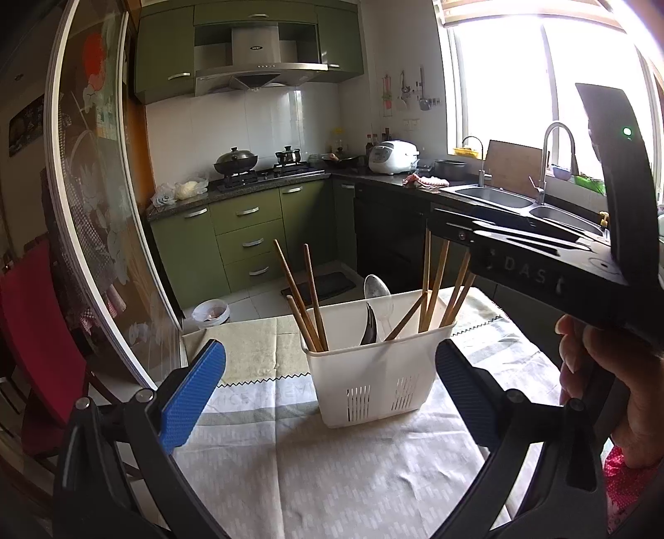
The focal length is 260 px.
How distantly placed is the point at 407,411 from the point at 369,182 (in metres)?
1.296

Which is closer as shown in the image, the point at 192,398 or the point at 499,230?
the point at 192,398

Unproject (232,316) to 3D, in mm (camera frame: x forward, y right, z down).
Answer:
(1640, -667, 307)

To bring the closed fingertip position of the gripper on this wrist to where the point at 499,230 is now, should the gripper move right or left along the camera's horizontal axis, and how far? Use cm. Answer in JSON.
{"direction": "right", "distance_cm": 8.6}

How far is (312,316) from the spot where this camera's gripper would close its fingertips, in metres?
0.125

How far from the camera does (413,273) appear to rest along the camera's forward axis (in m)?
1.306

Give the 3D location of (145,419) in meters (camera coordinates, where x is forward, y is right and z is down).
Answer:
(0.052, -0.056, 0.045)

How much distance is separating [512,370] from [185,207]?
5.407 feet

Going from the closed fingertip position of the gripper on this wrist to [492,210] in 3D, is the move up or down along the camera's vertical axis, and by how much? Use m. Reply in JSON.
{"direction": "up", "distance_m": 0.085}

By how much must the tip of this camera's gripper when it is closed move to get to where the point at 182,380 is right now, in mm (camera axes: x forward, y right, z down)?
(-54, -54, 5)

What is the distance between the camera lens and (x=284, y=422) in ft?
0.954

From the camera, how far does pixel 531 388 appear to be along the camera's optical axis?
0.269 metres

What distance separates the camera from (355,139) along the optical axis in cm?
201.9

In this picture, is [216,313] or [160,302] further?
[216,313]

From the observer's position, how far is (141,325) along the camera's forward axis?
81.6cm

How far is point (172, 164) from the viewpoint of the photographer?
1595 millimetres

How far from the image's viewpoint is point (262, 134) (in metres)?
1.859

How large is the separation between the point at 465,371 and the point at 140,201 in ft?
5.722

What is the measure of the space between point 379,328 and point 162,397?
0.222m

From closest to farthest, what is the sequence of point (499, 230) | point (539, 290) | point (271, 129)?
point (539, 290) → point (499, 230) → point (271, 129)

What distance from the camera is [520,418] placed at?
0.169ft

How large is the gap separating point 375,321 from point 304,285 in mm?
1676

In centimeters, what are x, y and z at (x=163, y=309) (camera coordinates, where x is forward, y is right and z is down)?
(125.6, -97.1, 22.2)

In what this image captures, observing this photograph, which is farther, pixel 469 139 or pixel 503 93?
pixel 469 139

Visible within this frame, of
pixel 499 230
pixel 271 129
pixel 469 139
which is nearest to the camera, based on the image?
pixel 499 230

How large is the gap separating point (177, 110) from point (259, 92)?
69.0 centimetres

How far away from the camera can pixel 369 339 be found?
9.82 inches
